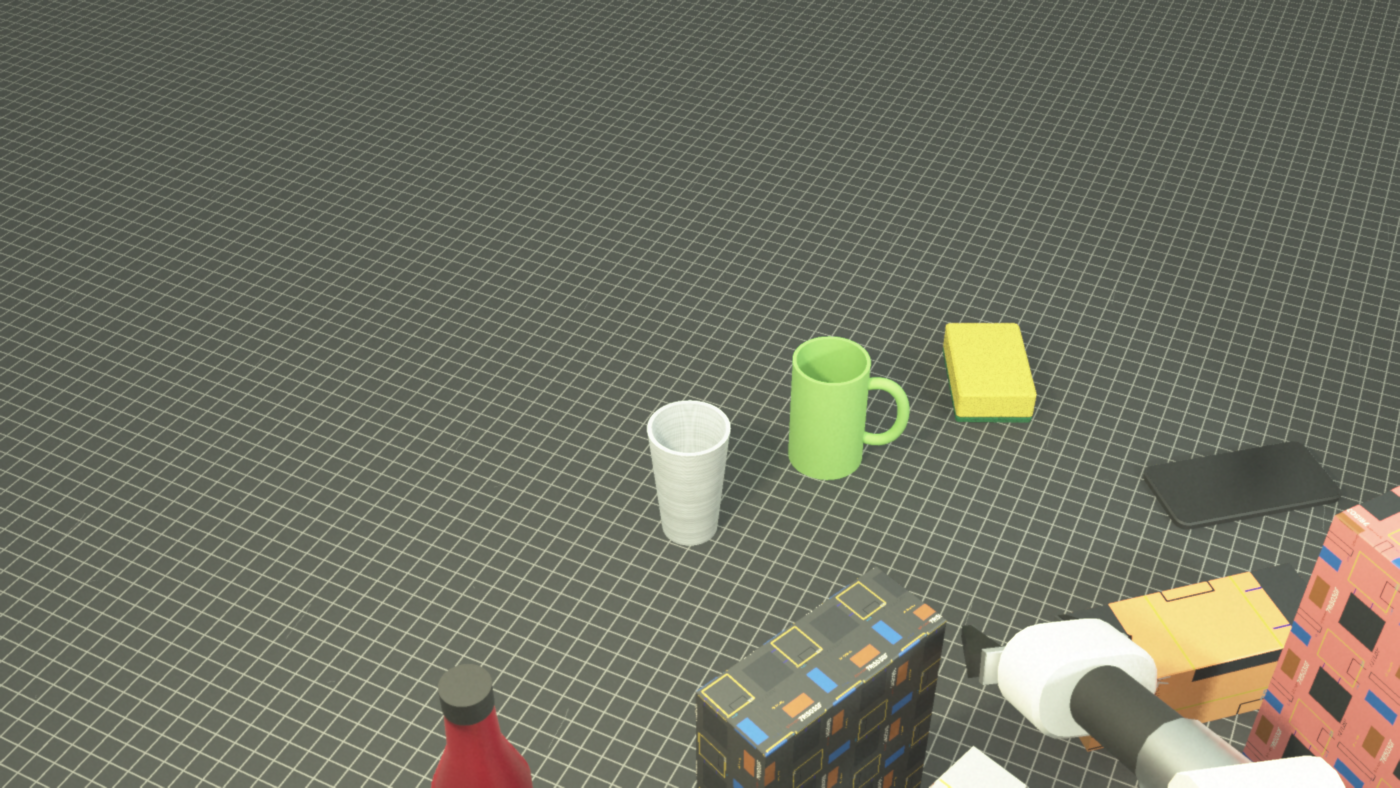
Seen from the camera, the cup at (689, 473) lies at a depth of 1.2 m.
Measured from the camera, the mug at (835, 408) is 1.2 m away.
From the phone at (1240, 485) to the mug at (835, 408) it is 0.4 m.
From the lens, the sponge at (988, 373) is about 1.3 m away.
